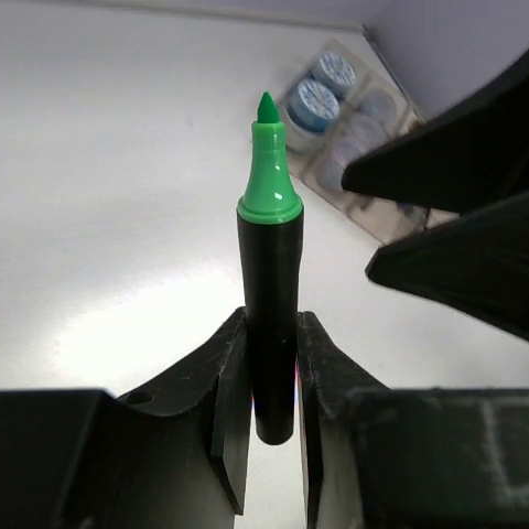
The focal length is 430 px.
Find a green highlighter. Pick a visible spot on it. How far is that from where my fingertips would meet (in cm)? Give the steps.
Where the fingertips would meet: at (276, 317), depth ≈ 14.9 cm
Green highlighter: at (269, 212), depth ≈ 10.0 cm
Ahead = object depth - fingertip depth = 10.0 - 14.9 = -4.9 cm
Right of the fingertips ≈ 0.0 cm
Down from the fingertips ≈ -3.0 cm
Distance = √(ahead² + right² + down²) = √((-4.9)² + 0.0² + (-3.0)²) = 5.7 cm
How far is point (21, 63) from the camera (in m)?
0.459
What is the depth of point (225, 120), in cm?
56.2
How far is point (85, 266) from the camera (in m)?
0.395
